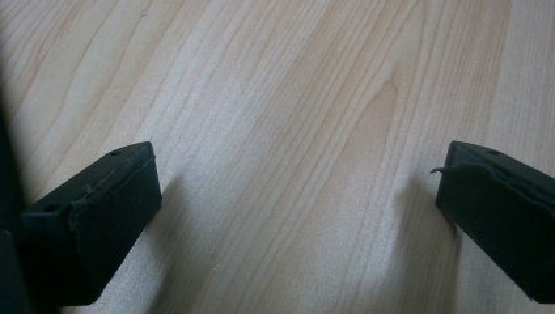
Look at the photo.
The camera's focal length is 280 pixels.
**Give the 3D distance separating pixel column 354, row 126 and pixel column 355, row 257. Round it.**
About 5 cm.

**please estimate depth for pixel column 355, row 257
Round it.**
About 9 cm.

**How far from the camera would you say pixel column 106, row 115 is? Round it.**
About 11 cm.

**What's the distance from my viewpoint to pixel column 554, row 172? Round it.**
About 10 cm.

